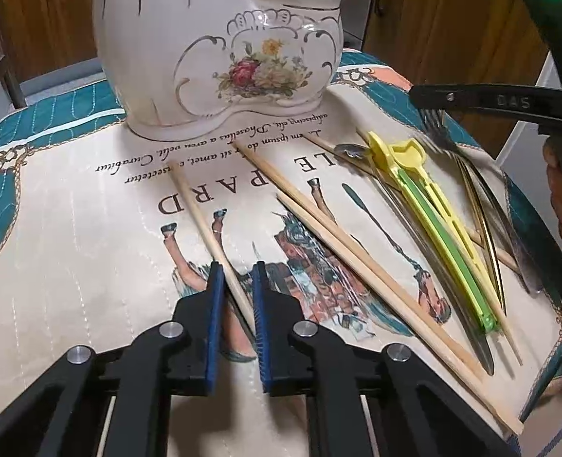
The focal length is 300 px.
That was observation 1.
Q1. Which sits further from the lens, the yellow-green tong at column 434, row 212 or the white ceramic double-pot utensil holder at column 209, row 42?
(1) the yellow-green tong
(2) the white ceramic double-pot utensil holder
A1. (1)

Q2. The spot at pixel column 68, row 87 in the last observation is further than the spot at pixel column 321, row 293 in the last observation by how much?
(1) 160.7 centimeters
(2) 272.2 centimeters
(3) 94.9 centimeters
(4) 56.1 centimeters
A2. (3)

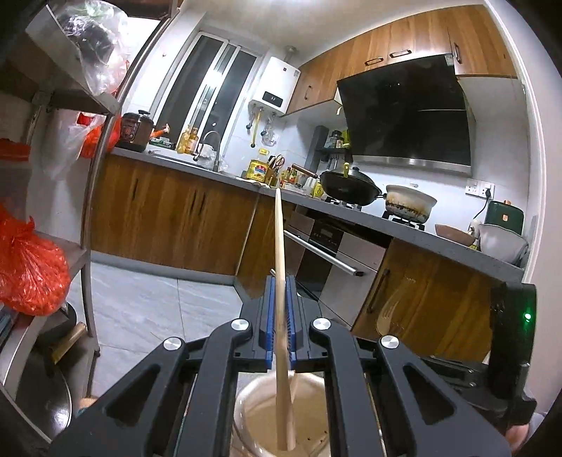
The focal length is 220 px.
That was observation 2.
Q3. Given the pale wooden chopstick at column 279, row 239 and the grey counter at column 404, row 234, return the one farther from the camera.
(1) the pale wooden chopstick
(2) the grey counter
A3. (2)

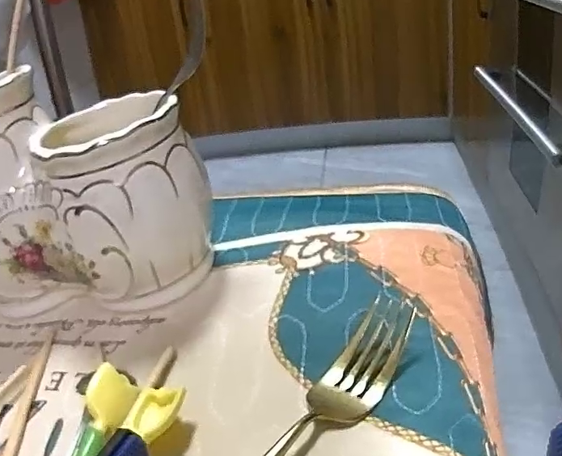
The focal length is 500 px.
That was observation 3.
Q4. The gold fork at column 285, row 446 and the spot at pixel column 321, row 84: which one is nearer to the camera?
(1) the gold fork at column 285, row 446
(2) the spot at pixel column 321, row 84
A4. (1)

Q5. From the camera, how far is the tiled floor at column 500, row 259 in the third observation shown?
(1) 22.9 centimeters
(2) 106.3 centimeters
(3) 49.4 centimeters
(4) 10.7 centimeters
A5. (2)

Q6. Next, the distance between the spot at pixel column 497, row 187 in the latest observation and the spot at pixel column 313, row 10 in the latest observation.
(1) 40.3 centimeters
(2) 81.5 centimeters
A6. (2)

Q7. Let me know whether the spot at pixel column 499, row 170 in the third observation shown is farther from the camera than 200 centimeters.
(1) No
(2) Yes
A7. (1)

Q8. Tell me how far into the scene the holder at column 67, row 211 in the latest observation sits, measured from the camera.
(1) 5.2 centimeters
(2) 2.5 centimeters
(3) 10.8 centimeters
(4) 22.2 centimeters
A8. (4)

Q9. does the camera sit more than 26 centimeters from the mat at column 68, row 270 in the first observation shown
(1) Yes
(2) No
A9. (2)

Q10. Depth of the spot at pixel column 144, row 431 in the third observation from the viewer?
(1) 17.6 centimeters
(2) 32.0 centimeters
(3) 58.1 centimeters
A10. (1)

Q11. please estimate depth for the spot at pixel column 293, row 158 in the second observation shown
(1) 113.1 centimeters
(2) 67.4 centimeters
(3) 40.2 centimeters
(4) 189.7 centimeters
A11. (4)

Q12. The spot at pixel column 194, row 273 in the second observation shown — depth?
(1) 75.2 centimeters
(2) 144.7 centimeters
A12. (2)

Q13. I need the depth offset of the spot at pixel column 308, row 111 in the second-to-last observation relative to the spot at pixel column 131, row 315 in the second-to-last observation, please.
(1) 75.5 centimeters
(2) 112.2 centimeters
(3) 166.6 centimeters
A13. (1)

